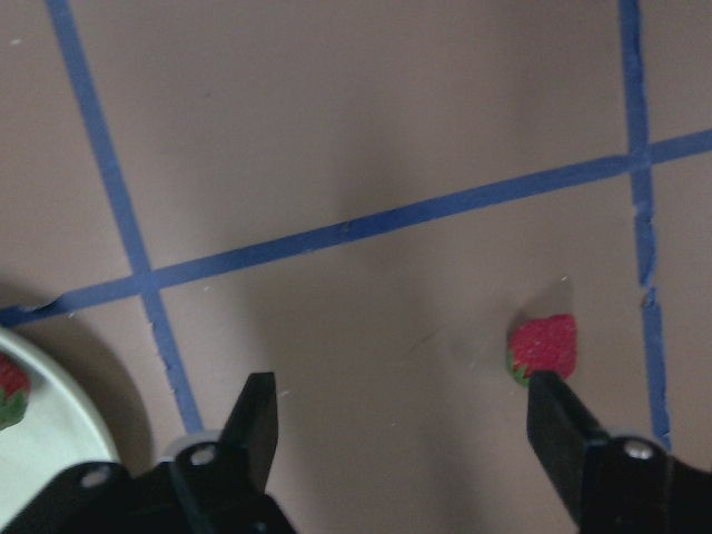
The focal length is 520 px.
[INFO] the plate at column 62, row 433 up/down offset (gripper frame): down by 66 millimetres
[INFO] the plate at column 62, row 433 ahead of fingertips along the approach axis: 87 millimetres
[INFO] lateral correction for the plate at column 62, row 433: left
